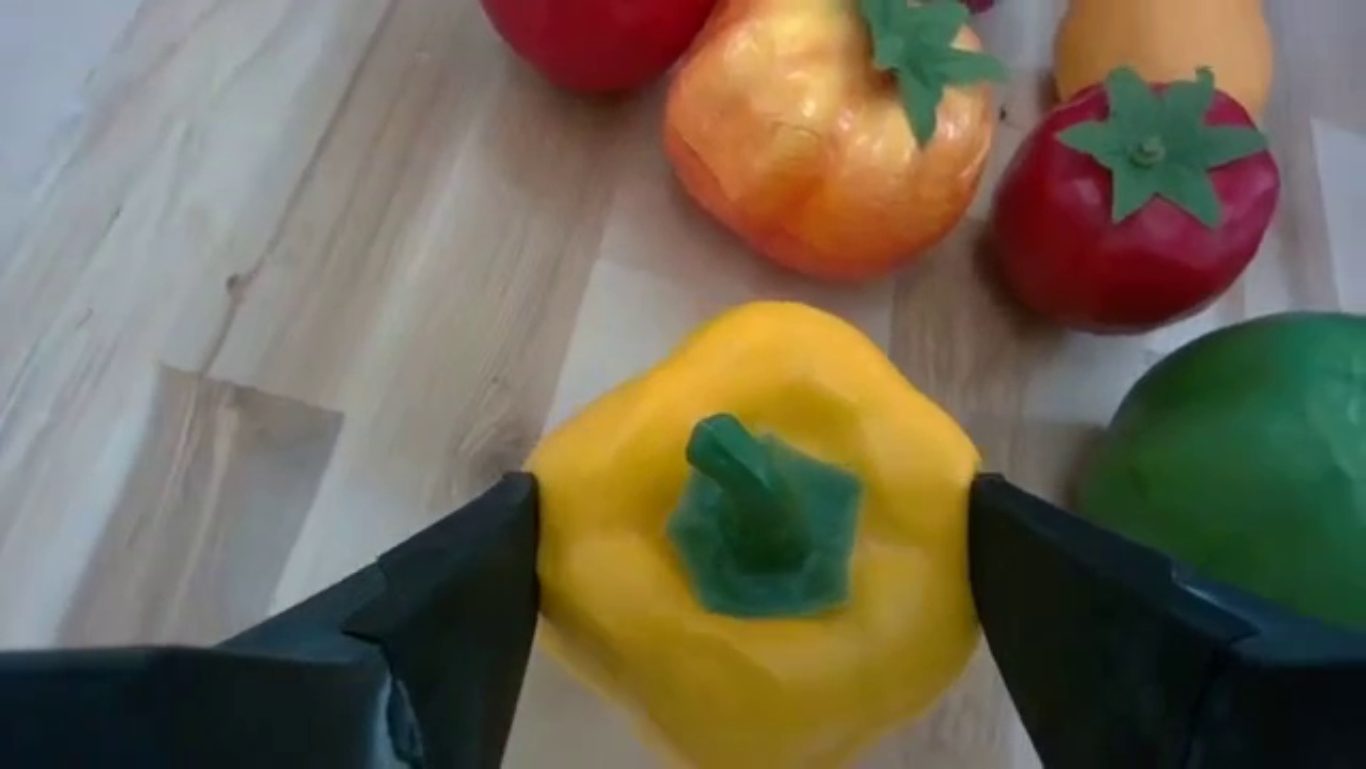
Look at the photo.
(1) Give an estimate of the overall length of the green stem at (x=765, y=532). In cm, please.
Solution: 2.3 cm
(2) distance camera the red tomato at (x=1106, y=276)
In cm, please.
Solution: 17.3 cm
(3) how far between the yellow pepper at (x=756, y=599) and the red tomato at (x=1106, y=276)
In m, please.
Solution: 0.139 m
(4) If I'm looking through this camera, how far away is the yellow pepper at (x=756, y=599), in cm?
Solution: 9.1 cm
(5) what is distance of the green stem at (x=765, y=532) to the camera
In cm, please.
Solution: 8.9 cm
